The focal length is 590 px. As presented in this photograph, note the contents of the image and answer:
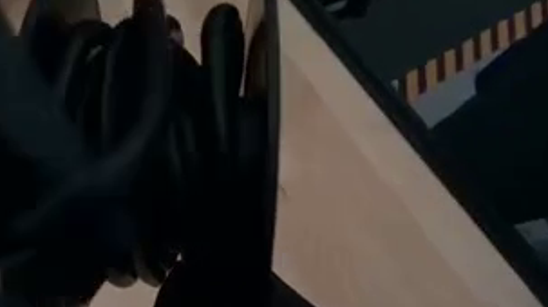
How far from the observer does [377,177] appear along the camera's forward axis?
0.388 m

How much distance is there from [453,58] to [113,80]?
1508mm

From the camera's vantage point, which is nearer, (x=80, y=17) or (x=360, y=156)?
(x=80, y=17)

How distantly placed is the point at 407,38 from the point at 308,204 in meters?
1.240

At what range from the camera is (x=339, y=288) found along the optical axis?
1.122ft

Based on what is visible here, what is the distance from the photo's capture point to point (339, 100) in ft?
1.373

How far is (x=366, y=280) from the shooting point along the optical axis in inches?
13.66

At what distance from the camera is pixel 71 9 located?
0.104m

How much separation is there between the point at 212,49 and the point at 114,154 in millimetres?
25

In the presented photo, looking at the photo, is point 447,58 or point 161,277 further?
point 447,58

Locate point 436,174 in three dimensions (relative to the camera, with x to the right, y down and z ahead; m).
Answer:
(0.102, 0.014, 0.396)

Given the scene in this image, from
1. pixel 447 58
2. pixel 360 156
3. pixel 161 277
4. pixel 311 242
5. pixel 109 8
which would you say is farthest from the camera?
pixel 447 58

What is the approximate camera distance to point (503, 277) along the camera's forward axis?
0.363 meters

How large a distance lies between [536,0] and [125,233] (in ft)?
5.841

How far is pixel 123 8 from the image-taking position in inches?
17.14

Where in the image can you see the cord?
(179,80)

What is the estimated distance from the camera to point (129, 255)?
9.3cm

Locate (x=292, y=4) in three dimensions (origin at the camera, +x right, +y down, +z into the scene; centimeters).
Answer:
(1.2, -11.4, 46.4)
